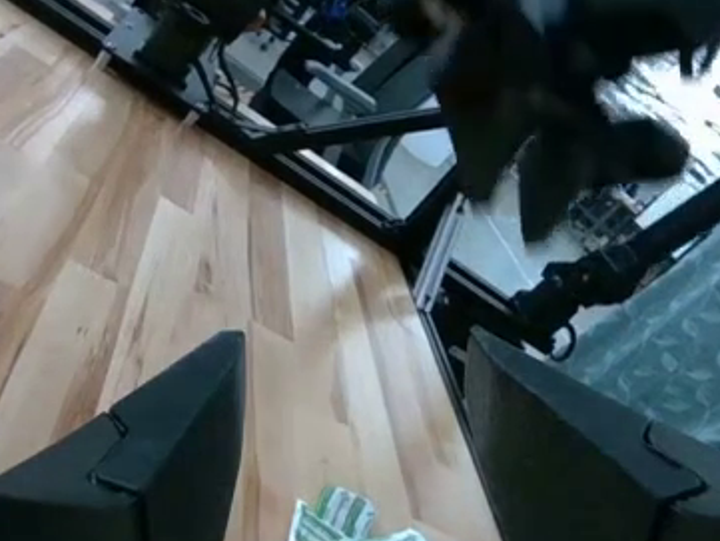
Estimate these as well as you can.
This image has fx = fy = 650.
Input: Depth estimate for point (74, 280), please. I need it in centimetres.
Output: Estimated at 37.6 cm.
Input: From the camera, how far is point (46, 262), in centimetres?
Output: Approximately 37.0 cm.
Input: Is the camera closer to point (36, 80) than to point (711, 96)?
Output: Yes.
Input: Tell me the distance from the camera to point (685, 362). I need it in centimetres.
Output: Roughly 225.4 cm.
